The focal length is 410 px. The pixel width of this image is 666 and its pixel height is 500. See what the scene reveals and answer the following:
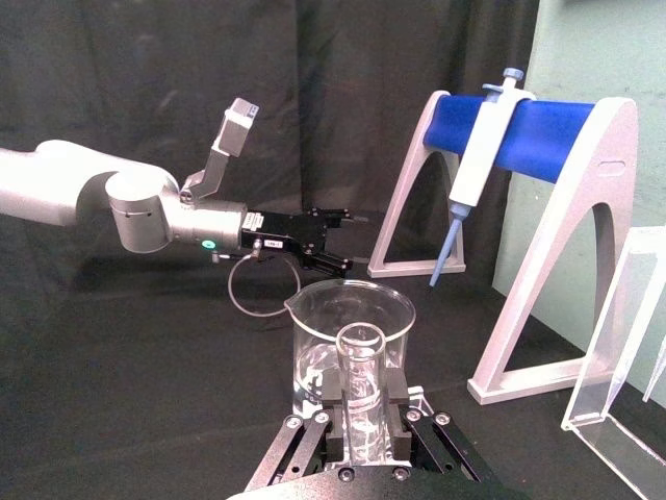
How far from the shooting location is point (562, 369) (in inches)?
16.50

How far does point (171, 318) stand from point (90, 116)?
0.520 m

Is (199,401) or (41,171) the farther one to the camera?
(41,171)

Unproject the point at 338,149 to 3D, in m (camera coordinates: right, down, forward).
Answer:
(0.014, -0.228, 0.922)

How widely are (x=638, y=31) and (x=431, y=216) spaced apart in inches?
20.02

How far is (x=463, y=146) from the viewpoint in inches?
18.78

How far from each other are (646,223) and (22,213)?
89.8 cm

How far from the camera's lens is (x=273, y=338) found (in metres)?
0.471

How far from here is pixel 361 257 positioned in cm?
70.7

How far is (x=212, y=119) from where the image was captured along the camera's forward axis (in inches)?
32.30

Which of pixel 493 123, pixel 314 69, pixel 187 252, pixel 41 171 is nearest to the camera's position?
pixel 493 123

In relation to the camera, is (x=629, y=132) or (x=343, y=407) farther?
(x=629, y=132)

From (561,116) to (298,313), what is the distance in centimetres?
28.3

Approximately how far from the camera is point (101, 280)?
578 mm

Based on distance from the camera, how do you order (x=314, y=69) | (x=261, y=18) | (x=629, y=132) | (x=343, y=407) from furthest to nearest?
(x=314, y=69)
(x=261, y=18)
(x=629, y=132)
(x=343, y=407)

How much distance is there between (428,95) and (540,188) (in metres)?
0.316

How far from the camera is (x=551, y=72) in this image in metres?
0.844

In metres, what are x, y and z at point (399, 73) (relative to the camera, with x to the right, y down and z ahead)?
(0.144, -0.383, 0.881)

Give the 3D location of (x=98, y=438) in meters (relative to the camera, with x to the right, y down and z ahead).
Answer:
(-0.192, 0.154, 0.334)

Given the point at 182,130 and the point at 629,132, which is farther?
the point at 182,130

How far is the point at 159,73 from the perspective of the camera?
30.32 inches

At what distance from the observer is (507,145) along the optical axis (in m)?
0.412

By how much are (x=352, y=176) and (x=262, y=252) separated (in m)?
0.519
